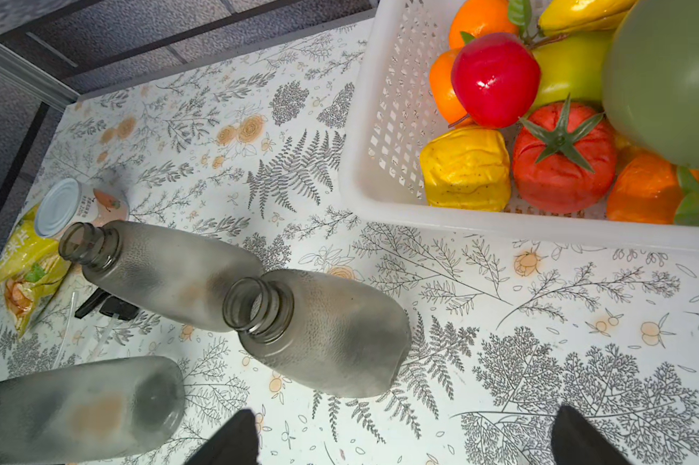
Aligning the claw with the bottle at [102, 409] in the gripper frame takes 25 centimeters to the left and 17 centimeters down.
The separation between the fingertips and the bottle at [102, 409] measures 33 centimeters.
